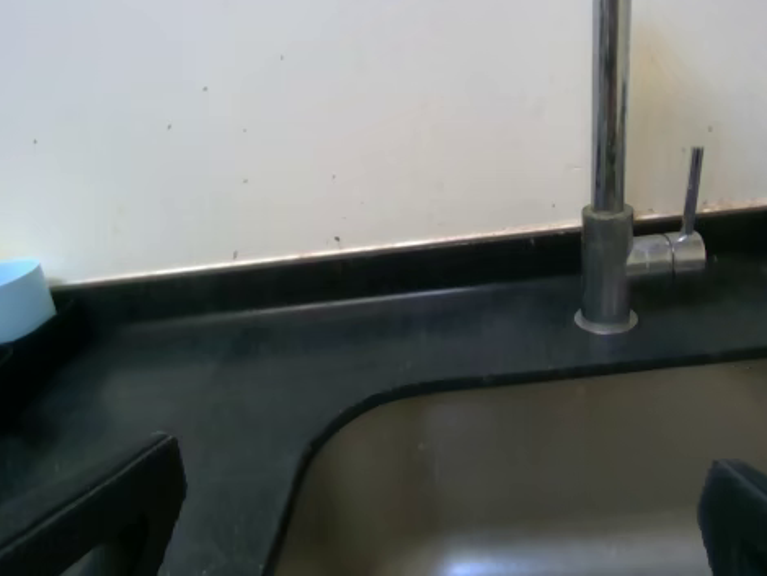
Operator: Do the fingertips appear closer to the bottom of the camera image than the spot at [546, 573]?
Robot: no
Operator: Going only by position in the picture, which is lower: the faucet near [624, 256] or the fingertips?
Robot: the fingertips
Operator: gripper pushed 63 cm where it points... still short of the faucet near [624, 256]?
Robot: no
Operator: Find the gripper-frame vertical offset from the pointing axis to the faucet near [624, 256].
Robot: down by 8.2 cm
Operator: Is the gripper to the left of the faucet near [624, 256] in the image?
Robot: yes
